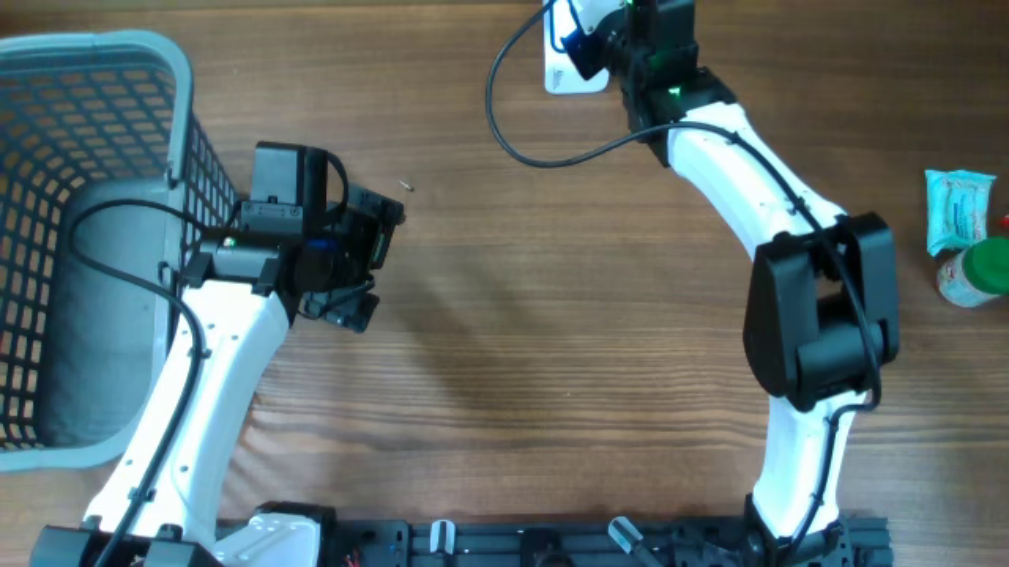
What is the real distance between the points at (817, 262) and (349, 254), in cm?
39.8
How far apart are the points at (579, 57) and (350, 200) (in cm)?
29.0
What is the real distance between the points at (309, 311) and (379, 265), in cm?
9.5
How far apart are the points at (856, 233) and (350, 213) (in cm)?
43.9
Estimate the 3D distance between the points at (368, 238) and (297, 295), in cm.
14.4
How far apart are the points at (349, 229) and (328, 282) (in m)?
0.071
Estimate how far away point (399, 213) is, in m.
0.703
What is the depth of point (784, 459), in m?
0.609
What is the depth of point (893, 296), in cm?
50.8
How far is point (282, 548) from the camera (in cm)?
60.9
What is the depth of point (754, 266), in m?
0.512
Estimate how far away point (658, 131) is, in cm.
66.4
